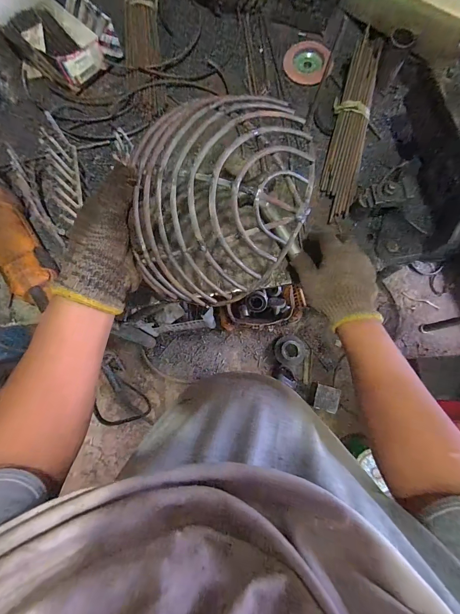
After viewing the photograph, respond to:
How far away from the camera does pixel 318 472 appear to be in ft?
0.861

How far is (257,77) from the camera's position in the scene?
0.570m

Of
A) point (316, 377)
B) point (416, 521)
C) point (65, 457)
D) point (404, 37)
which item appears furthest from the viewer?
point (316, 377)

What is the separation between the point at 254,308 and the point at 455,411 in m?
0.877

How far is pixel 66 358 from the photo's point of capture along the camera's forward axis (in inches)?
11.99

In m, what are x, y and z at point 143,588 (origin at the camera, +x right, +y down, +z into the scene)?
(-0.045, 0.147, 0.155)

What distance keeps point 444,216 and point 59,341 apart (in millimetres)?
520

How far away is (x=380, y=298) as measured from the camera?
140.2 centimetres

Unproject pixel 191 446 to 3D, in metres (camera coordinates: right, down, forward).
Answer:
(-0.035, 0.126, 0.268)

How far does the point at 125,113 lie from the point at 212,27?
254 mm

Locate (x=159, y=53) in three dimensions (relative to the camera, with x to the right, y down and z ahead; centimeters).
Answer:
(-13.7, -49.3, 57.8)

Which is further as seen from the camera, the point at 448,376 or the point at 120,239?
the point at 448,376

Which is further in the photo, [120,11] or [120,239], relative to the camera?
[120,11]

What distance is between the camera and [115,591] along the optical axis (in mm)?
153

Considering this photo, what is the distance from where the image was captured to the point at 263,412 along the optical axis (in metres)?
0.324

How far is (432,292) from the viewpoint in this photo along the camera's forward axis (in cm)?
138.5

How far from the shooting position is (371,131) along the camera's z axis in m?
0.554

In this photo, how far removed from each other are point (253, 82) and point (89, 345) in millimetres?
570

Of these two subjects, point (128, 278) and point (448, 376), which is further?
point (448, 376)

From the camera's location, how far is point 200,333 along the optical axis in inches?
52.49

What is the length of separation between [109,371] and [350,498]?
1.223 meters

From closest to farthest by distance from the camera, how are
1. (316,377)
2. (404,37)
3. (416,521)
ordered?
1. (416,521)
2. (404,37)
3. (316,377)

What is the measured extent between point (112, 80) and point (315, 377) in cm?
118.4
